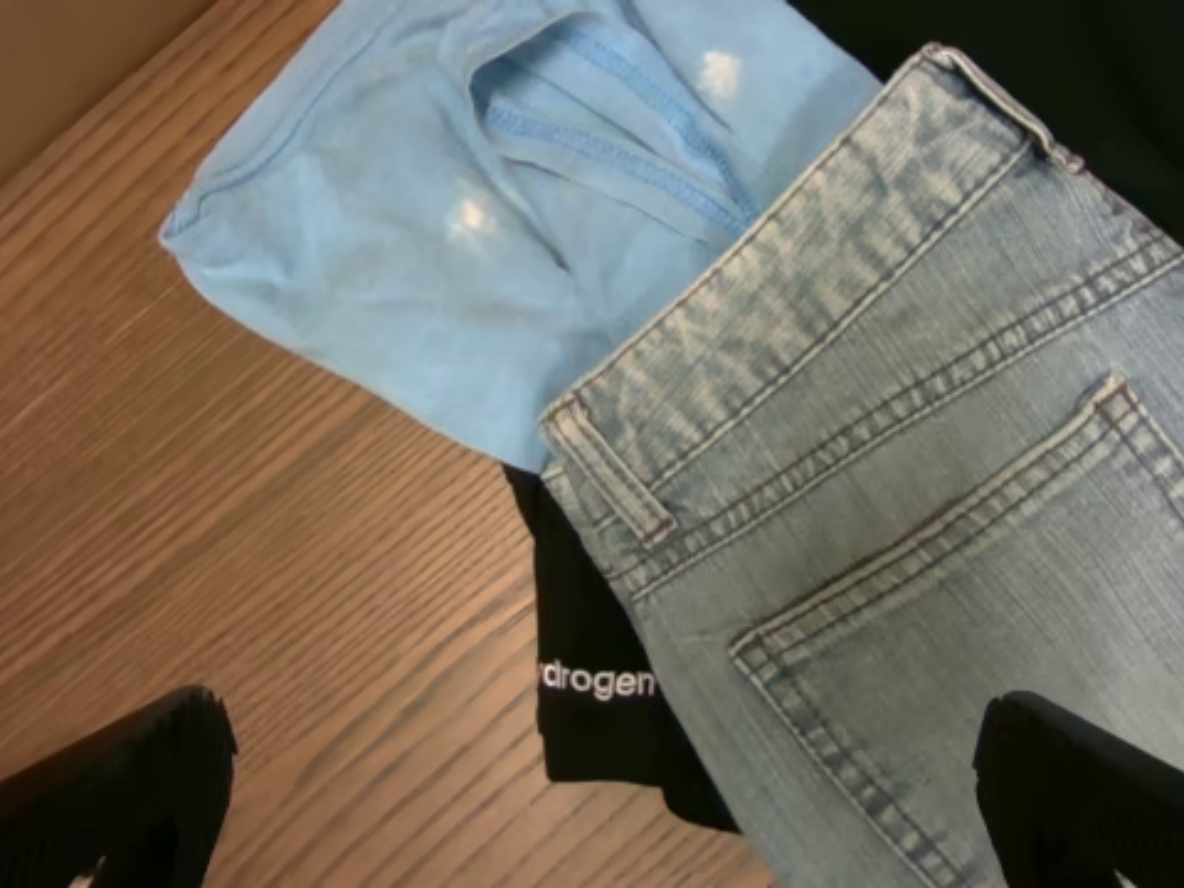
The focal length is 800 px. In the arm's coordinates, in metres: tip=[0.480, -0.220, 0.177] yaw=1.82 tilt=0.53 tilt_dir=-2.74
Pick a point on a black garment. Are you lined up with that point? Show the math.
Black garment: pixel (593, 647)
Spot straight below the gripper: (645, 599)
Error right in the image ≈ -0.018 m
Error up in the image ≈ -0.017 m
Image right, in the arm's axes = (cos(yaw), sin(yaw)) = (cos(1.82), sin(1.82)) = (-0.247, 0.969)
Image up, in the arm's axes = (-sin(yaw), cos(yaw)) = (-0.969, -0.247)
Move = error right × image right + error up × image up = -0.018 × (-0.247, 0.969) + (-0.017) × (-0.969, -0.247) = (0.021, -0.013) m
Target = tip + move = (0.480, -0.220) + (0.021, -0.013) = (0.501, -0.233) m
Distance to move = √(0.021² + (-0.013)²) = 0.025 m
Lined up (within 0.02 m)? 0.025 ≥ 0.02, so no
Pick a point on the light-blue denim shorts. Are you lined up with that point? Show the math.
Light-blue denim shorts: pixel (1005, 445)
Spot straight below the gripper: (645, 599)
Error right in the image ≈ 0.100 m
Error up in the image ≈ 0.046 m
Image right, in the arm's axes = (cos(yaw), sin(yaw)) = (cos(1.82), sin(1.82)) = (-0.247, 0.969)
Image up, in the arm's axes = (-sin(yaw), cos(yaw)) = (-0.969, -0.247)
Move = error right × image right + error up × image up = 0.100 × (-0.247, 0.969) + 0.046 × (-0.969, -0.247) = (-0.069, 0.086) m
Target = tip + move = (0.480, -0.220) + (-0.069, 0.086) = (0.411, -0.134) m
Distance to move = √((-0.069)² + 0.086²) = 0.110 m
Lined up (within 0.02 m)? 0.110 ≥ 0.02, so no
